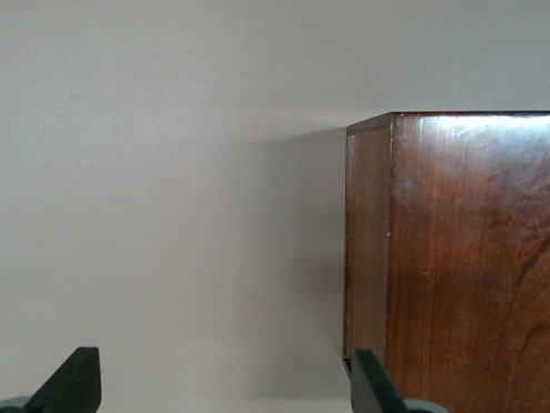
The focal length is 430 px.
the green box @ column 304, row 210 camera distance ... not in this picture
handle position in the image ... not in this picture
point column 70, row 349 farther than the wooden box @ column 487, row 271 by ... 213 mm
